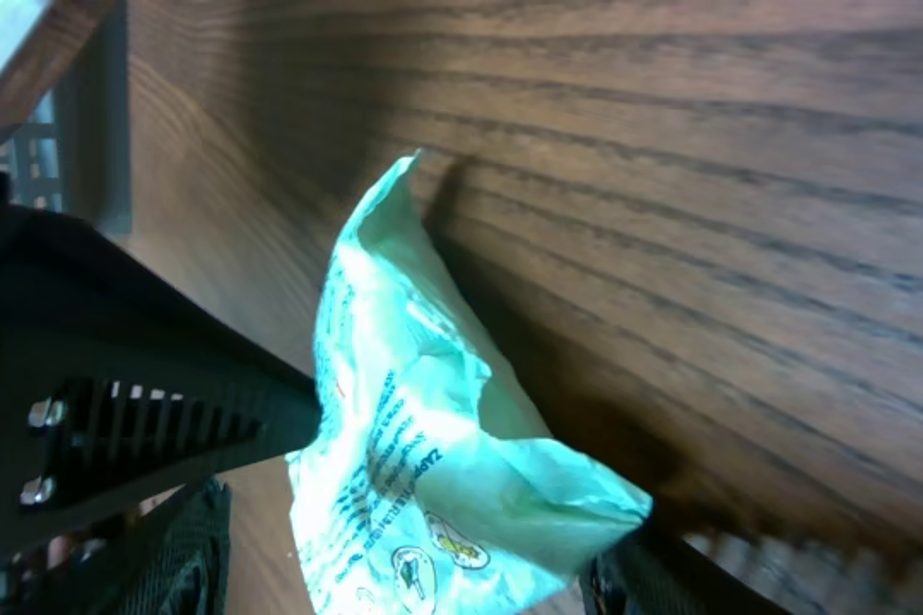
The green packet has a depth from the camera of 8.8 centimetres.
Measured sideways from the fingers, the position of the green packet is 0.7 centimetres to the right.
